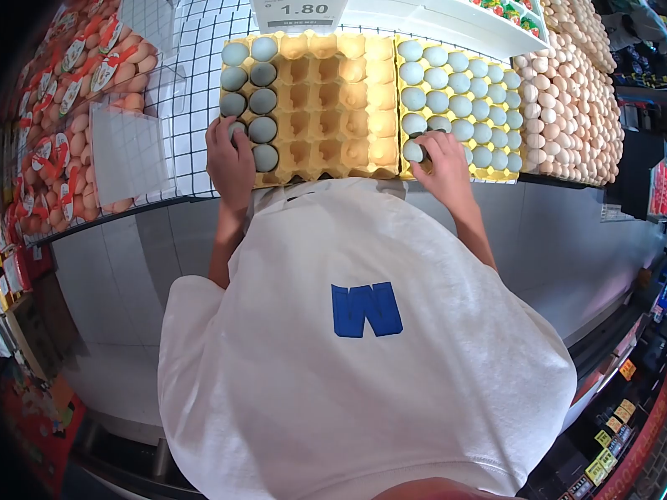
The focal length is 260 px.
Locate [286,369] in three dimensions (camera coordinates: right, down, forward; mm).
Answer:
(-34, 83, 164)

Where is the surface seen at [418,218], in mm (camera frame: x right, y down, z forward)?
(92, -35, 268)

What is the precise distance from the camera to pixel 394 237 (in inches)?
10.53

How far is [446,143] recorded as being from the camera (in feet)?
1.11

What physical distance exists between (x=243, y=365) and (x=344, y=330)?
3.26 inches

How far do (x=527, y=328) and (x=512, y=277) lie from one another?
213.1 cm

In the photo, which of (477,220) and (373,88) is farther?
(373,88)

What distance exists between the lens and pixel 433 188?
1.218 feet

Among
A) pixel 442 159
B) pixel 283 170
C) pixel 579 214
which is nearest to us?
pixel 442 159

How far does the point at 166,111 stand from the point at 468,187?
0.58 m

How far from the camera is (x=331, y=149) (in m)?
0.41

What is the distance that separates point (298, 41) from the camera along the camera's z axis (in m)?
0.33

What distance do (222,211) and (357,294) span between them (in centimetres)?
26.5

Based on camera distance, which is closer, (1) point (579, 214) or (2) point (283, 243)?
(2) point (283, 243)

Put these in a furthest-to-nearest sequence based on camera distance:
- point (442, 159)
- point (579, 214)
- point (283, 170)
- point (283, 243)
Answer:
point (579, 214), point (283, 170), point (442, 159), point (283, 243)

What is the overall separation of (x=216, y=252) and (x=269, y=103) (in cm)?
24.4

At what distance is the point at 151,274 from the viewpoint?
1329 mm

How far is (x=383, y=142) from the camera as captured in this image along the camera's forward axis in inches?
16.51

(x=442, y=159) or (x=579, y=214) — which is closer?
(x=442, y=159)

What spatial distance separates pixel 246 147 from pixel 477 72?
44.1 centimetres

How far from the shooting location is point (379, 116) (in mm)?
413

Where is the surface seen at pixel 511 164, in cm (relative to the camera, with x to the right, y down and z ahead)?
(37.1, -18.6, 42.1)

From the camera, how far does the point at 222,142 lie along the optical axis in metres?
0.32
